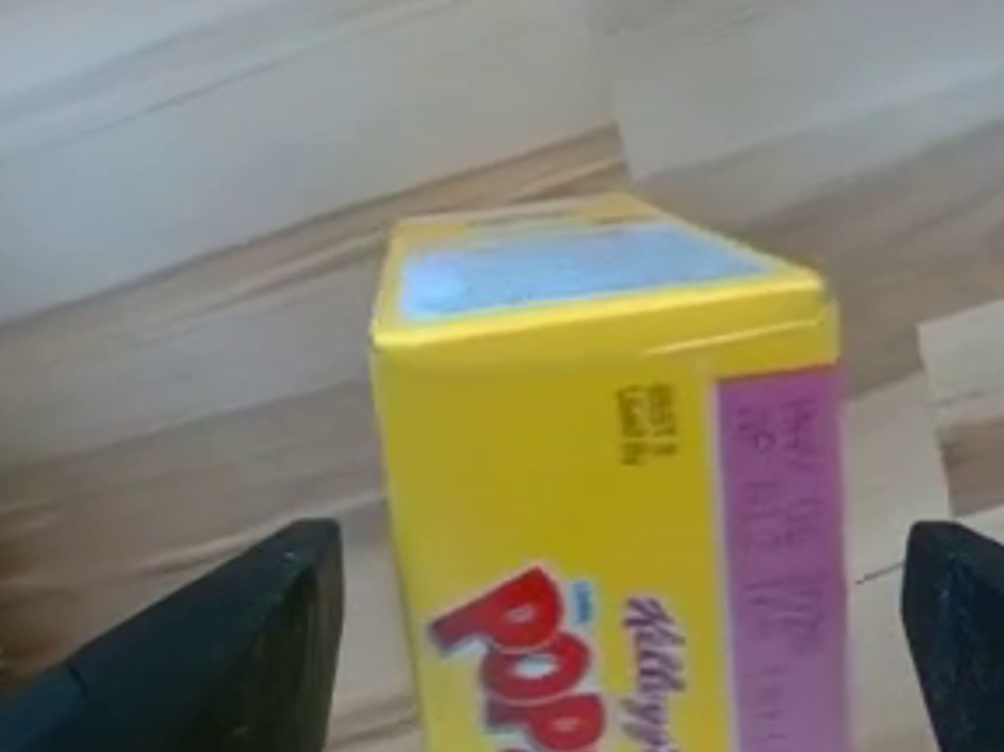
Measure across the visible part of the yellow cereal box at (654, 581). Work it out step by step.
True span ≈ 4.4 cm
Edges: (406, 606), (845, 562)
Span in pixels = √((845 − 406)² + (606 − 562)²) = 441 px
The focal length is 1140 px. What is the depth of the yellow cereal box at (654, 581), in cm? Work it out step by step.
Distance from the camera = focal length × true span ÷ span in pixels = 1140 × 4.4 ÷ 441 = 11.4 cm
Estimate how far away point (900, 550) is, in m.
0.244
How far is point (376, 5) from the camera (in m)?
0.209
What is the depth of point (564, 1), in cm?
21.2
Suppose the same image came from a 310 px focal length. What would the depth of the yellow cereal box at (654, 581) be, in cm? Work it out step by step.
Distance from the camera = focal length × true span ÷ span in pixels = 310 × 4.4 ÷ 441 = 3.1 cm
